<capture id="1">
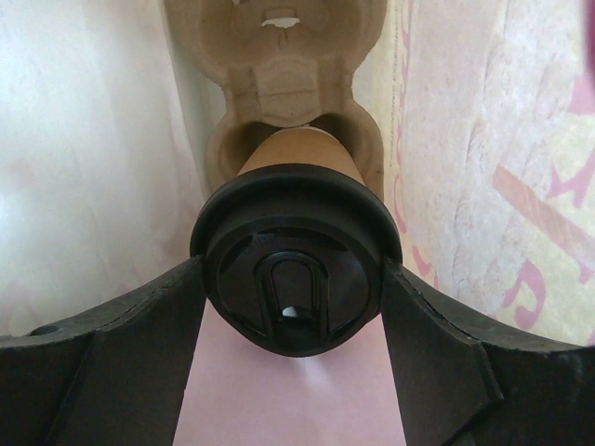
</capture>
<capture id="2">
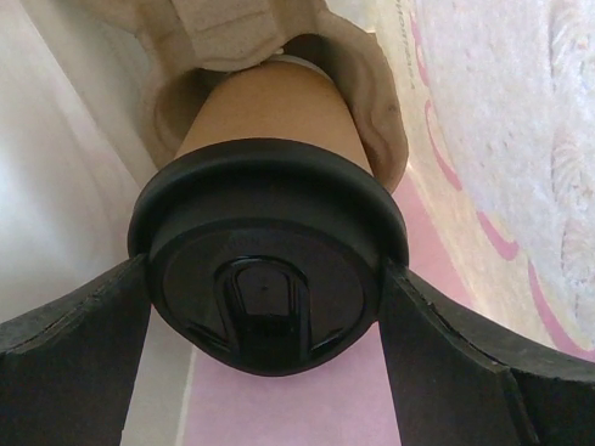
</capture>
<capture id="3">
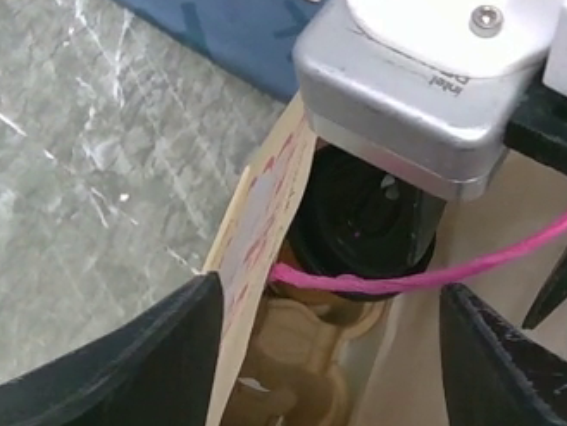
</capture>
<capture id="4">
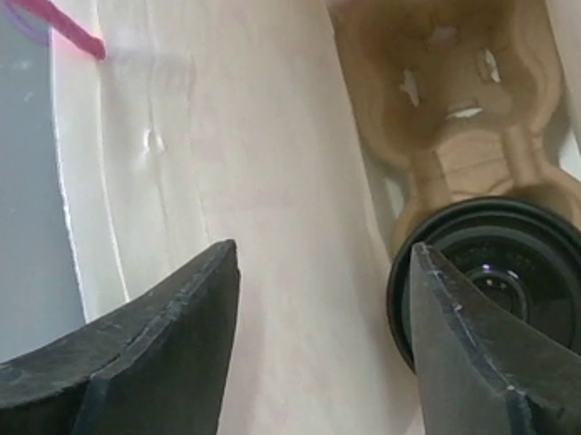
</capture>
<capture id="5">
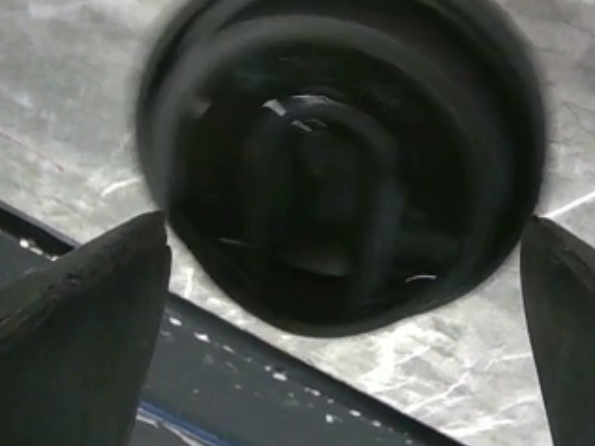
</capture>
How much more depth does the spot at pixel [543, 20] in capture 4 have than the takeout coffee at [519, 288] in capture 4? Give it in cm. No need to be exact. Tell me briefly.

7 cm farther.

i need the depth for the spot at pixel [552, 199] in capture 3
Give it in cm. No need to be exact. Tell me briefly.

It's roughly 31 cm from the lens.

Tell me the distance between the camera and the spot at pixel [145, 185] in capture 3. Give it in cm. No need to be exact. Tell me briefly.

Estimated at 47 cm.

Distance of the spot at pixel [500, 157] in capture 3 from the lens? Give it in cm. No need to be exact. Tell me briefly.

It's roughly 12 cm from the lens.

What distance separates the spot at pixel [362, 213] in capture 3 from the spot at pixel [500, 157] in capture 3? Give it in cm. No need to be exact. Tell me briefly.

Estimated: 24 cm.

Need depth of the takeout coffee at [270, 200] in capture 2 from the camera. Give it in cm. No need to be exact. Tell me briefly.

Close to 12 cm.

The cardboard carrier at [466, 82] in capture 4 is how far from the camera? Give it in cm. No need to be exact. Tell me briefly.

Approximately 36 cm.

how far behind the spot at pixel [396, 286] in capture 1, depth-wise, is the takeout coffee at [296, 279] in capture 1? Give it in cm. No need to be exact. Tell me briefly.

It's 2 cm deeper.

